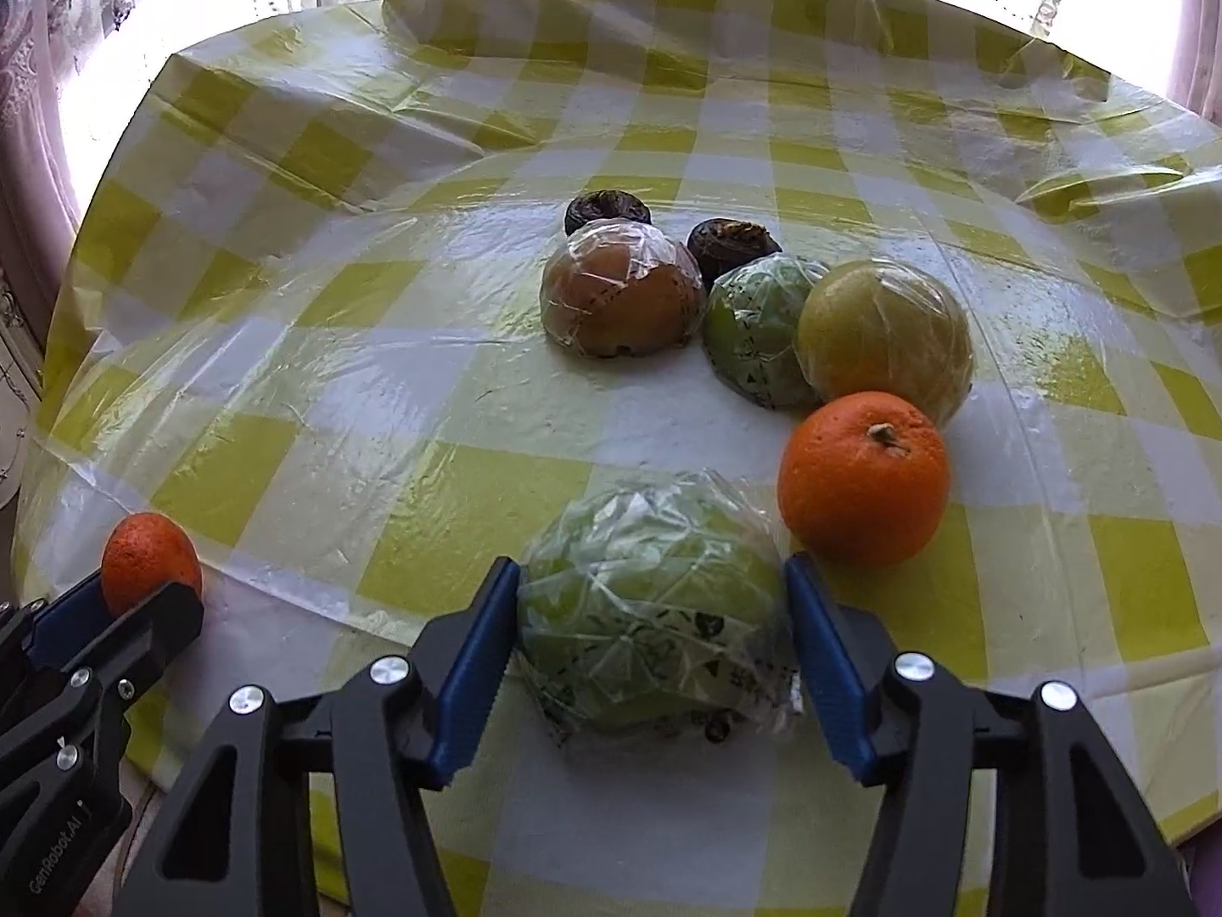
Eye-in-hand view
Question: Would the wrapped yellow fruit at (x=886, y=339) sit on the right once the photo is rotated through 180 degrees? Format: JSON
Answer: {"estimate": "no"}

Question: Of the wrapped brown fruit at (x=619, y=288) and the wrapped yellow fruit at (x=886, y=339), how many sit further right in the photo than the wrapped yellow fruit at (x=886, y=339): one or none? Format: JSON
Answer: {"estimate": "none"}

Question: If someone wrongly assumed the wrapped yellow fruit at (x=886, y=339) and the plastic-wrapped green fruit at (x=657, y=610) were equally far from the camera, would they underestimate or overestimate how big the plastic-wrapped green fruit at (x=657, y=610) is compared with the wrapped yellow fruit at (x=886, y=339)? Format: JSON
Answer: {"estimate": "overestimate"}

